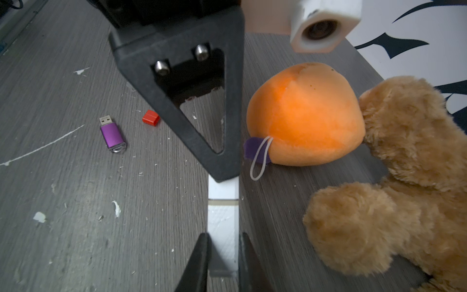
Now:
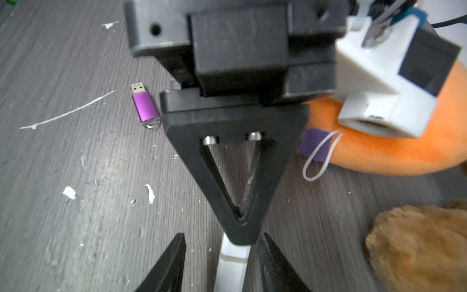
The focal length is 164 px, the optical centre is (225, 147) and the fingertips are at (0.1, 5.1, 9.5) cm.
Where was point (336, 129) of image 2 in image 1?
[268, 134]
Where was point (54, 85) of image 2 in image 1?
[27, 126]
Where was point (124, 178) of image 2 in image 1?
[92, 198]
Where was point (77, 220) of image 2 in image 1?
[46, 241]
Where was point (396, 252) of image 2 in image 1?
[315, 221]
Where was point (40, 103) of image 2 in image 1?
[14, 142]
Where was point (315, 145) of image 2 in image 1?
[255, 150]
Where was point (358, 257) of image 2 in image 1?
[304, 238]
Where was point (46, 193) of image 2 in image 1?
[17, 220]
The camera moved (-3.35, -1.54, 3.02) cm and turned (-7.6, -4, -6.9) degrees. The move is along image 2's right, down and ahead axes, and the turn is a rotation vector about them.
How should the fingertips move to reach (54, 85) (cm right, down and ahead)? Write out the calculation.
Match in image 1: (27, 126)
Lens distortion: small
With the camera's turn undone = (27, 126) rotated by (7.6, 4, 6.9) degrees = (52, 84)
Disparity in x = 52 - 54 = -2 px, too small to triangulate
Depth: about 16.3 cm
Right of the camera: about -17.1 cm
Down from the camera: about -5.7 cm
From the fingertips = (right, down, depth) - fingertips = (-17.1, -5.7, 16.3) - (0.1, 5.1, 9.5) = (-17.2, -10.8, 6.8) cm
If I closed now, would that point be between the fingertips? no
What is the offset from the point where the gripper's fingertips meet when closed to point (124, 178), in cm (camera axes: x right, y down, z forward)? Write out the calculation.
Match in image 1: (92, 198)
Lens distortion: small, but non-square pixels can throw off triangulation
Depth: about 14.1 cm
Right of the camera: about -8.7 cm
Down from the camera: about 2.5 cm
From the fingertips = (right, down, depth) - fingertips = (-8.7, 2.5, 14.1) - (0.1, 5.1, 9.5) = (-8.8, -2.6, 4.6) cm
If I closed now, would that point be between the fingertips? no
